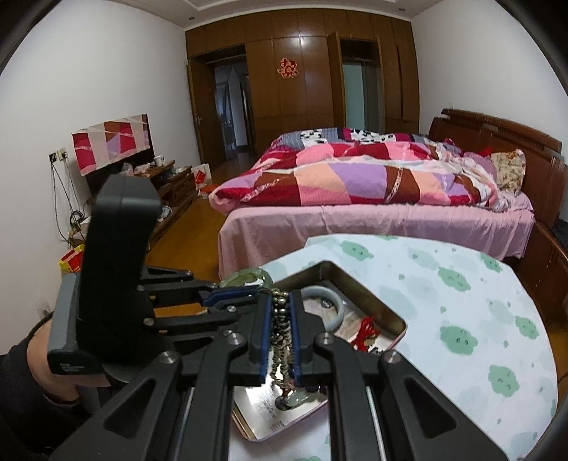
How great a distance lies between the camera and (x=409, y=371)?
0.180ft

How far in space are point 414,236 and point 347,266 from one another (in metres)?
0.67

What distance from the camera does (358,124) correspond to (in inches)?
132.70

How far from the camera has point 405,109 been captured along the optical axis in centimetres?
245.3

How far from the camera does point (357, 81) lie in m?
2.91

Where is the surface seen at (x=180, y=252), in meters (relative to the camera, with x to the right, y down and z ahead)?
(-0.736, 0.081, 1.555)

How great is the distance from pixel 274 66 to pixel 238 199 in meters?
2.78

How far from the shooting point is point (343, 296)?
0.29 meters

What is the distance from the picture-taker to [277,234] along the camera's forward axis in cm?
88.6

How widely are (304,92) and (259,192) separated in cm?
264.0

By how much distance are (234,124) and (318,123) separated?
2.19 metres

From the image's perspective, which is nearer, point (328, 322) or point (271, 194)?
point (328, 322)

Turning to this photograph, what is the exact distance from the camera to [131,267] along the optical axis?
7.0cm

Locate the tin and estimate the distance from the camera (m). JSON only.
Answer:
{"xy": [401, 328], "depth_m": 0.201}

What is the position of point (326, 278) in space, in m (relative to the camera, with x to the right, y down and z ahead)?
(0.072, 0.054, 0.311)

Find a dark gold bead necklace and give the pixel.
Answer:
[280, 340]

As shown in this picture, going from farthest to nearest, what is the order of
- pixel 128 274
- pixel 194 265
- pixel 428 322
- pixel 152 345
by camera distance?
pixel 194 265
pixel 428 322
pixel 152 345
pixel 128 274

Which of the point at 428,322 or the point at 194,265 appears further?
the point at 194,265

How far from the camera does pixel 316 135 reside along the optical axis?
5.859 feet
